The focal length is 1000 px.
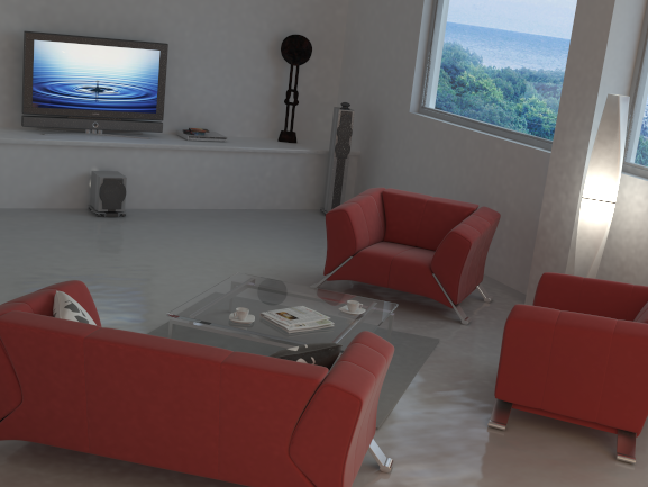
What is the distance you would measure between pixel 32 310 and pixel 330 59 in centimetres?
701

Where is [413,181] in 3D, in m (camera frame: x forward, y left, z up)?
(9.82, -0.89, 0.61)

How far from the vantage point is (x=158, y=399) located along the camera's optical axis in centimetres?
416

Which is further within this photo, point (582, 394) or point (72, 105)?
point (72, 105)

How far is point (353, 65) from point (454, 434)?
6.24 metres

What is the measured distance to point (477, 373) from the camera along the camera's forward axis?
633 cm

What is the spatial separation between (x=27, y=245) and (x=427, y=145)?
151 inches

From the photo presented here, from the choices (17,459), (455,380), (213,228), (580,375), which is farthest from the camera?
(213,228)

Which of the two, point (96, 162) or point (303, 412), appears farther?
point (96, 162)

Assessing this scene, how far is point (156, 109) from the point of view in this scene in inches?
394

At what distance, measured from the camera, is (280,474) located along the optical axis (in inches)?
164

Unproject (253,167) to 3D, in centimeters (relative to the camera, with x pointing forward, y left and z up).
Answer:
(1025, 72, 78)

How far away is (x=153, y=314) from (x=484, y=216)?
106 inches

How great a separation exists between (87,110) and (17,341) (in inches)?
229

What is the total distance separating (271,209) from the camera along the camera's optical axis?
10.5 m

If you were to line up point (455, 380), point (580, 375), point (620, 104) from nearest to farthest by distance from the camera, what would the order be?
point (580, 375), point (455, 380), point (620, 104)

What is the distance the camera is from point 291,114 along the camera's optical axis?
10959mm

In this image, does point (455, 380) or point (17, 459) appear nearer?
point (17, 459)

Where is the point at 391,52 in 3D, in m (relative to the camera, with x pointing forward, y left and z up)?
(10.16, -0.68, 1.93)

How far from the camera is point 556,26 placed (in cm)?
815

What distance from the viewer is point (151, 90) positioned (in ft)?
32.6

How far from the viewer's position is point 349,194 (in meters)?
10.9

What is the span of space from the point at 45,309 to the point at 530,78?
5155 mm
